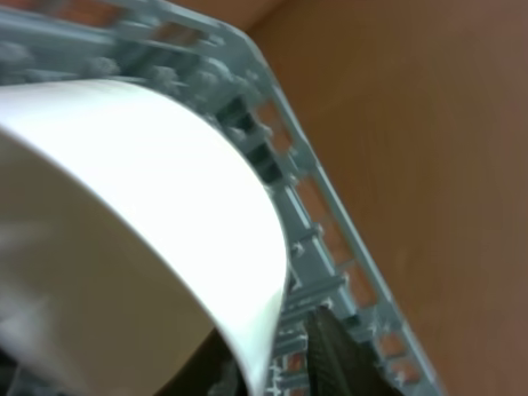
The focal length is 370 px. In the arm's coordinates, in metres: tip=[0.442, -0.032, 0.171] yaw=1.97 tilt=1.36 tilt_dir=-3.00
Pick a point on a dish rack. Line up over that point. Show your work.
Dish rack: pixel (2, 36)
Spot straight below the gripper: (106, 389)
Error right in the picture ≈ -0.110 m
Error up in the picture ≈ 0.176 m
Picture right, in the arm's axes = (cos(yaw), sin(yaw)) = (cos(1.97), sin(1.97)) = (-0.389, 0.921)
Picture up, in the arm's axes = (-sin(yaw), cos(yaw)) = (-0.921, -0.389)
Move = error right · picture right + error up · picture up = -0.110 · (-0.389, 0.921) + 0.176 · (-0.921, -0.389) = (-0.119, -0.170) m
Goal = tip + move = (0.442, -0.032) + (-0.119, -0.170) = (0.323, -0.202) m
Length of the move = √((-0.119)² + (-0.170)²) = 0.208 m
Lined up to begin with (within 0.02 m)? 0.208 ≥ 0.02, so no
